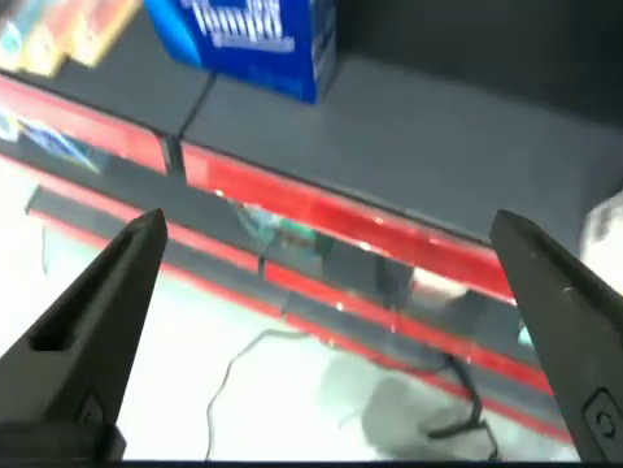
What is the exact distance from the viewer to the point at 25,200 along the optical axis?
131.9cm

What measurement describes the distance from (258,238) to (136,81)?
33.8 cm

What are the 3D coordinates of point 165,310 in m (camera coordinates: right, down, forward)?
(-0.414, 0.215, 1.193)

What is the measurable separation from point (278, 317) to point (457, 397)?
1.598 ft

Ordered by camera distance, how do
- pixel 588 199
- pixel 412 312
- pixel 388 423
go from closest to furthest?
pixel 588 199, pixel 412 312, pixel 388 423

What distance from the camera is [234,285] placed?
3.512 ft

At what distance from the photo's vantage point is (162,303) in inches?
47.19

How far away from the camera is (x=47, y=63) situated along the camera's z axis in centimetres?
40.1

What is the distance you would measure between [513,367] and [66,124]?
0.683 meters

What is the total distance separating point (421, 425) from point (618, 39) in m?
0.935

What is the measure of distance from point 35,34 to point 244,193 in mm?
265

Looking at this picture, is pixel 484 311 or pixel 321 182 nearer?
pixel 321 182

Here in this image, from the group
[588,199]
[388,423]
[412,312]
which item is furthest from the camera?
[388,423]

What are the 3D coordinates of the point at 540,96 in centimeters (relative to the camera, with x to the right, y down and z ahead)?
(19.3, -11.5, 36.4)

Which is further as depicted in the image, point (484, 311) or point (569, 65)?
point (484, 311)

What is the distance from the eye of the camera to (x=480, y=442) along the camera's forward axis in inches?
40.95

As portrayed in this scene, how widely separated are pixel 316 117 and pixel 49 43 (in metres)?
0.273

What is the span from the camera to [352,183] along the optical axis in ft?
1.139

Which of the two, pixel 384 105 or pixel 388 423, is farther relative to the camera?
pixel 388 423

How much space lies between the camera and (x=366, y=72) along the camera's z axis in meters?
0.384

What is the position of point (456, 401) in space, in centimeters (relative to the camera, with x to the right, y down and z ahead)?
(35.9, 41.4, 106.0)

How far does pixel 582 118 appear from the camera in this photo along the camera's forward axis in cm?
35.5

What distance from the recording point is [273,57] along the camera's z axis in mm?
340
